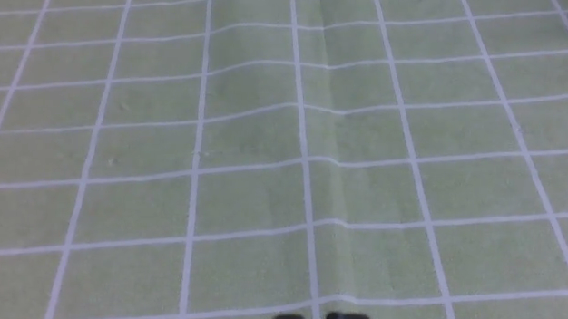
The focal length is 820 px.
> Where along the depth axis is point (251,55), counting from the camera?
(A) 2542 mm
(B) 770 mm
(C) 1399 mm
(D) 424 mm
(D) 424 mm
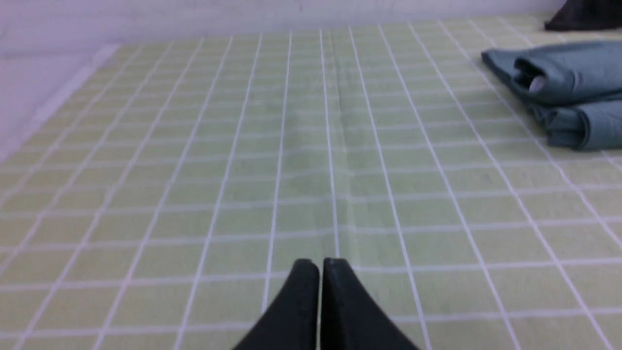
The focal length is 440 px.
> Where along the depth axis is point (143,135), counting from the camera?
(A) 476 mm
(B) 736 mm
(C) 1139 mm
(A) 476 mm
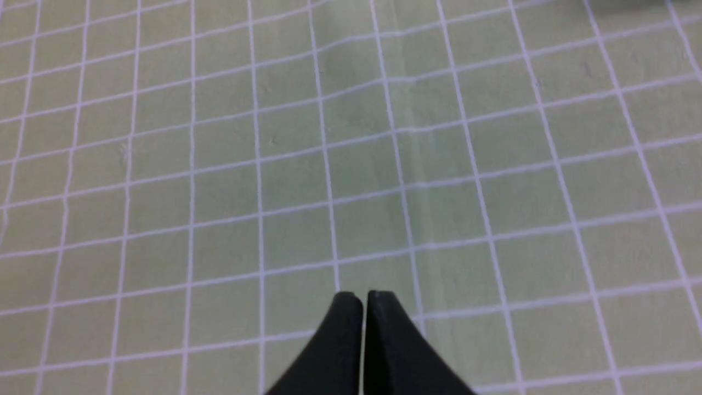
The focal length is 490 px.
> Where along the depth axis is point (62,73), counting from the camera?
(A) 811 mm
(B) 414 mm
(B) 414 mm
